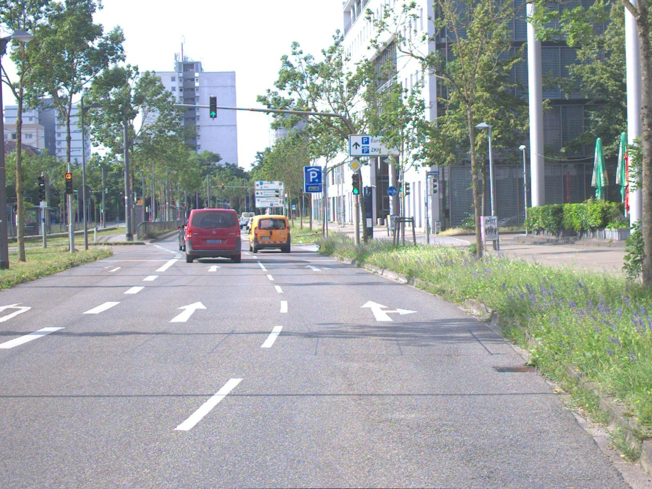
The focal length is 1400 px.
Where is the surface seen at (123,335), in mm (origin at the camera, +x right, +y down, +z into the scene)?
(-2446, 1088, 16912)

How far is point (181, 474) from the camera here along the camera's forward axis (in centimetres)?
799

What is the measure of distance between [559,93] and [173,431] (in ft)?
221

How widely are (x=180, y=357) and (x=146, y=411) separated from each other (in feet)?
12.4

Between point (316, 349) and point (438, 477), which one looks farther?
point (316, 349)

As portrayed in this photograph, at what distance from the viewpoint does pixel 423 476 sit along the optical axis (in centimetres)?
789

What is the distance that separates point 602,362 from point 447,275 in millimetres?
16533

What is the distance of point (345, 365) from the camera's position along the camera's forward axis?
13536 millimetres

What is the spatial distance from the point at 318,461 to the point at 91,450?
4.82ft

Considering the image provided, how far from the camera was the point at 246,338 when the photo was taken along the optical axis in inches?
645

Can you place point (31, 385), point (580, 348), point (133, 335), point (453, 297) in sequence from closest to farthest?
point (31, 385), point (580, 348), point (133, 335), point (453, 297)

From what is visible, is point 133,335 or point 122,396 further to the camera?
point 133,335

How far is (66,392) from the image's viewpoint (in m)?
11.5

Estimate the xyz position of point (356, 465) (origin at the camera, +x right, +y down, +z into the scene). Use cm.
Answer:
(18, 129, 820)

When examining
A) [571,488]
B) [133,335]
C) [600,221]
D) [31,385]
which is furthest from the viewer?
[600,221]

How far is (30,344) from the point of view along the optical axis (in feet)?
51.4

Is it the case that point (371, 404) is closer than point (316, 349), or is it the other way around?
point (371, 404)

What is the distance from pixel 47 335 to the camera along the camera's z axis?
1691 centimetres

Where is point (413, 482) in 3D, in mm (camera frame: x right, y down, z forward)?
(474, 1291, 7627)

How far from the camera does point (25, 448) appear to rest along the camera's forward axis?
345 inches

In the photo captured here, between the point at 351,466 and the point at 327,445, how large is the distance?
0.75m

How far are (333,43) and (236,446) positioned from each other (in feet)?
158

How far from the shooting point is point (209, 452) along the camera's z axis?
28.4ft
